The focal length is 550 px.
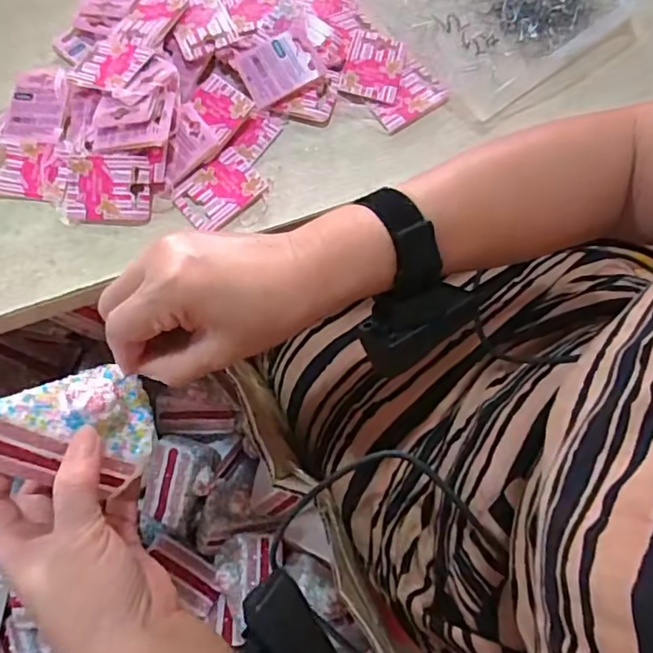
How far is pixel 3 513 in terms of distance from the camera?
301 millimetres

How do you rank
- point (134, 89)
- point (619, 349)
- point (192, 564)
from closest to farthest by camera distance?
point (619, 349), point (134, 89), point (192, 564)

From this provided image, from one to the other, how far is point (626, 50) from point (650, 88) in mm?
41

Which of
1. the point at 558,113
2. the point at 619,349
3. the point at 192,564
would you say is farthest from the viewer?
the point at 192,564

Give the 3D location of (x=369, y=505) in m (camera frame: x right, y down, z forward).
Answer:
(0.035, 0.146, 0.463)

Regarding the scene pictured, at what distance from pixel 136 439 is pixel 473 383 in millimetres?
268

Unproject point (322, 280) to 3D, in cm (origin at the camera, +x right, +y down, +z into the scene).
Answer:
(-0.2, -2.4, 27.7)

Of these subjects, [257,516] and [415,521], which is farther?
[257,516]

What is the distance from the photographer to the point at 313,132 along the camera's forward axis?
0.414m

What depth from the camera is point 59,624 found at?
26.5 centimetres

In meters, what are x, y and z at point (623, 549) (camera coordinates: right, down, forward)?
(0.110, 0.082, 0.209)

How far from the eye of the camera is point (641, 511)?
0.214 metres

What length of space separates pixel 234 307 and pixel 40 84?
11.63 inches

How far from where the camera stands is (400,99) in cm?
41.9

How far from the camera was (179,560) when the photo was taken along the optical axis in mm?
605

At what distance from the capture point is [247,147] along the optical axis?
1.336 feet

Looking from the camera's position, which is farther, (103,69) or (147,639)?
(103,69)

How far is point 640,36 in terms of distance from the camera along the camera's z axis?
0.434 meters

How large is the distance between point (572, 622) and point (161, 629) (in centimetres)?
18.8

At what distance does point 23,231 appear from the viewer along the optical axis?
0.395 metres

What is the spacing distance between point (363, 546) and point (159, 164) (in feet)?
1.175

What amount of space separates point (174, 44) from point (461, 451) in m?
0.383

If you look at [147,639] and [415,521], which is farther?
[415,521]
